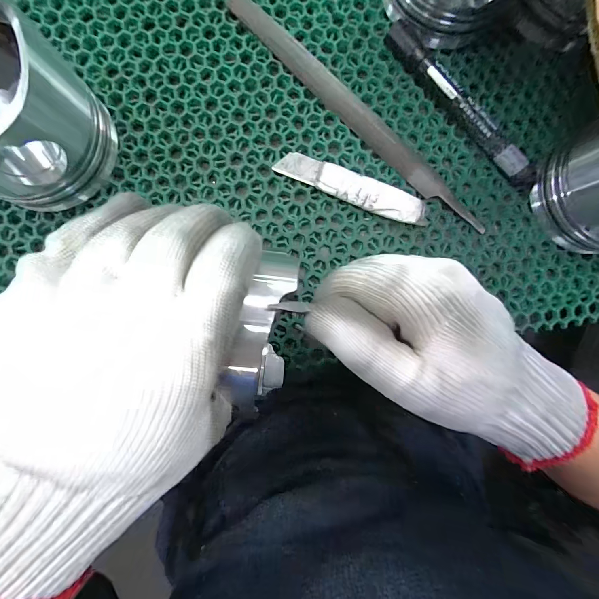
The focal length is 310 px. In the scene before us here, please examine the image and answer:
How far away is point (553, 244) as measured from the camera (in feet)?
0.760

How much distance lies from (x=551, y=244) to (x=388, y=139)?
0.476 ft

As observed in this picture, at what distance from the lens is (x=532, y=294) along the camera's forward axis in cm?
23.2

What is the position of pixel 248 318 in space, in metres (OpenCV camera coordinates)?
(-0.021, 0.008, 0.128)

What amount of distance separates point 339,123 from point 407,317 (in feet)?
0.547

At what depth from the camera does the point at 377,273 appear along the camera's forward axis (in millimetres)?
132

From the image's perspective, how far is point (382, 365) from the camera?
0.125 meters

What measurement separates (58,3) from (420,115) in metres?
0.266

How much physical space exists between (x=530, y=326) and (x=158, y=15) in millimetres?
351

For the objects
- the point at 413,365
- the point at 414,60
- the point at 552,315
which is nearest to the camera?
the point at 413,365

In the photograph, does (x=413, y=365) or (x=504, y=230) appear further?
(x=504, y=230)

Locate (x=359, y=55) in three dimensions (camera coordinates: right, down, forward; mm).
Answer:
(44, -179, 225)

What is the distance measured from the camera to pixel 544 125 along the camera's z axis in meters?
0.233

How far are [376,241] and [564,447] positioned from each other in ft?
0.502

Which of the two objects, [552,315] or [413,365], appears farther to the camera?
[552,315]

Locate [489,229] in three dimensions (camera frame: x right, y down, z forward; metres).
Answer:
(0.142, -0.052, 0.231)

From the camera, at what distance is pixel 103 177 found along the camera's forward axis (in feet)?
0.679

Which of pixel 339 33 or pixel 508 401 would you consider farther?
pixel 339 33

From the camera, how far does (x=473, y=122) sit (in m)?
0.215

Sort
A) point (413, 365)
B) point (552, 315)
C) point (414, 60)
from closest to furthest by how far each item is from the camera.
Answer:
point (413, 365)
point (414, 60)
point (552, 315)

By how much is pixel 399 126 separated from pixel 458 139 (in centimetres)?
4.5

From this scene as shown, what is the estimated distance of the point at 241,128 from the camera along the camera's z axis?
0.220m

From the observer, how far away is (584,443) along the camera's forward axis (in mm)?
139
